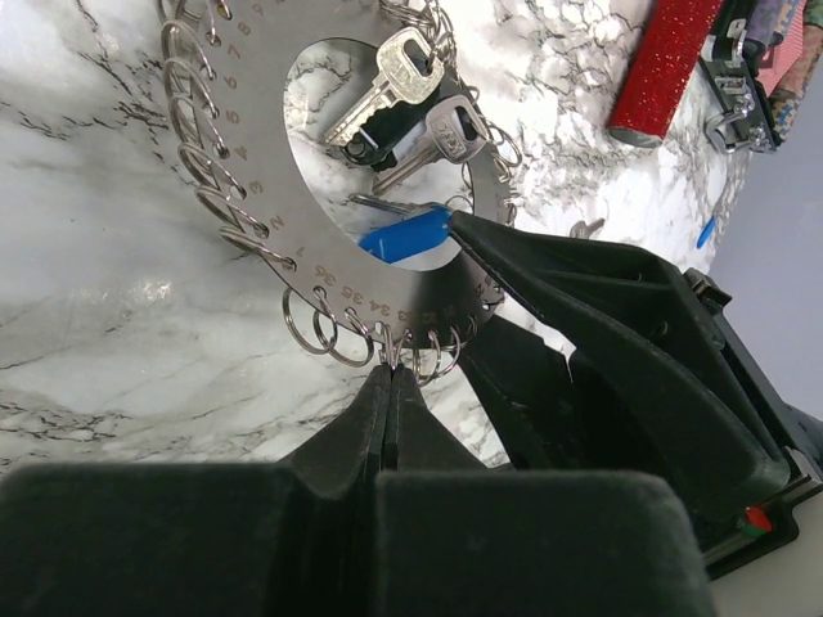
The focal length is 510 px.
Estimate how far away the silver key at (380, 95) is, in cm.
19.1
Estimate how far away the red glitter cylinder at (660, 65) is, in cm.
33.7
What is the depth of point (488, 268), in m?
0.168
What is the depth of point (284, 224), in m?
0.146
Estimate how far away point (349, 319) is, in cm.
15.9
